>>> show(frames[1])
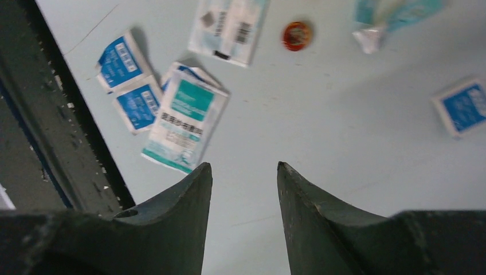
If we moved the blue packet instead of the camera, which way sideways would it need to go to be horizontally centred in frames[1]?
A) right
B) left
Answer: A
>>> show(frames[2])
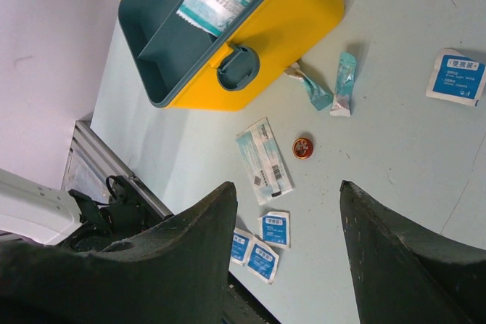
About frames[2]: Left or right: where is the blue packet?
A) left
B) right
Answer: B
